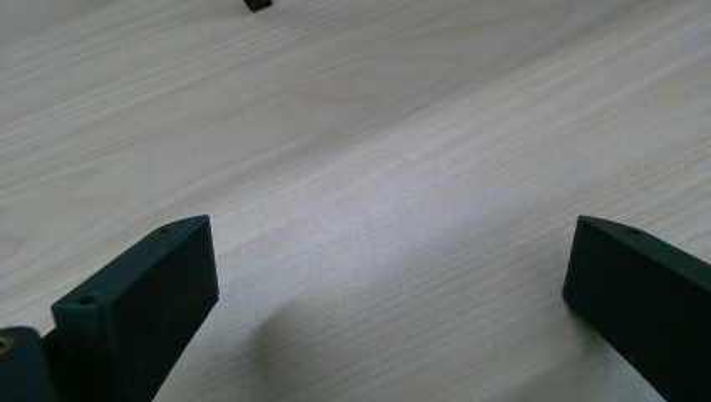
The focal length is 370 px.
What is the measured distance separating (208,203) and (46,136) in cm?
14.8

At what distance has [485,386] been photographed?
0.124 m

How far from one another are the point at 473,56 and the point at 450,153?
73 millimetres

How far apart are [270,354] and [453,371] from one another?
0.227 feet

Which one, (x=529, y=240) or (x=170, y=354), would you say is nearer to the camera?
(x=170, y=354)

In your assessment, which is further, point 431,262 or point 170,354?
point 431,262

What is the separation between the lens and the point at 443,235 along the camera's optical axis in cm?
15.6

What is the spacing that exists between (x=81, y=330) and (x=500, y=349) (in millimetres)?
123

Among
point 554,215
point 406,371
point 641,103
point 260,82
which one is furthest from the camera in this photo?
point 260,82

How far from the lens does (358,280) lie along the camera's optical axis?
0.152 m

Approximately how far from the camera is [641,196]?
150 millimetres

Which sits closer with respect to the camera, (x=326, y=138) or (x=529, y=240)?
(x=529, y=240)

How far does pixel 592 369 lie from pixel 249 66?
0.799 feet

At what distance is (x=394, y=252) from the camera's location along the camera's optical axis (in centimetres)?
15.6

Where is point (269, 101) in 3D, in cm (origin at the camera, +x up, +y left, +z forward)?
(6.1, 5.3, 22.1)

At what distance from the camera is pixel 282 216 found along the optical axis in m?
0.175

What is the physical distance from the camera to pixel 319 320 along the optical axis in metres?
0.146

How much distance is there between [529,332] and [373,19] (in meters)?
0.213

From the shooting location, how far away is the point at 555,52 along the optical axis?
7.91 inches

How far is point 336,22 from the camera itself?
0.252 m

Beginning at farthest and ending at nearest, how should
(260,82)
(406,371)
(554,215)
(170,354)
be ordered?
(260,82) > (554,215) > (406,371) > (170,354)

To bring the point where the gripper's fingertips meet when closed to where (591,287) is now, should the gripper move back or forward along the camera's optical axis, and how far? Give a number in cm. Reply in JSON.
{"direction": "back", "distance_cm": 2.1}

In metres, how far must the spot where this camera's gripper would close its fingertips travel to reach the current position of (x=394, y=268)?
0.044

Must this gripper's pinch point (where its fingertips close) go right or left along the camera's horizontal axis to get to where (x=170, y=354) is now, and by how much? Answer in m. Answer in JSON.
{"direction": "left", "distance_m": 0.053}

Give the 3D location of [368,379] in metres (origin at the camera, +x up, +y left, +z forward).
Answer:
(-0.065, -0.004, 0.131)

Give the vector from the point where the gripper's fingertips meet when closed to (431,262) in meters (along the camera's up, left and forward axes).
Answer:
(-0.018, -0.022, 0.037)

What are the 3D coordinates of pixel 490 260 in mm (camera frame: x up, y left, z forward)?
(-24, -54, 147)
